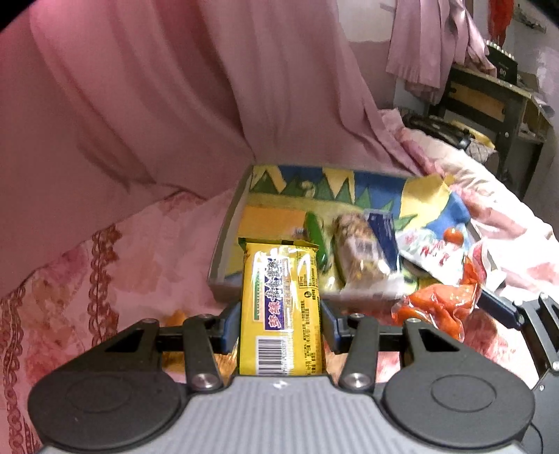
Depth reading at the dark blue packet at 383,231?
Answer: I'd say 34.4 cm.
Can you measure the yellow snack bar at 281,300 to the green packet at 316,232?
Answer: Just about 17.6 cm.
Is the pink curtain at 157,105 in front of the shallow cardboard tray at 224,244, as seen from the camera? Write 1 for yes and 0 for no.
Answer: 0
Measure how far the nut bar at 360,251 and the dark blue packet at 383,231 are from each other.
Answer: Close to 10.7 cm.
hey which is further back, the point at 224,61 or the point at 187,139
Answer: the point at 187,139
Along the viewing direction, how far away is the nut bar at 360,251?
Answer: It's roughly 26.0 cm from the lens.
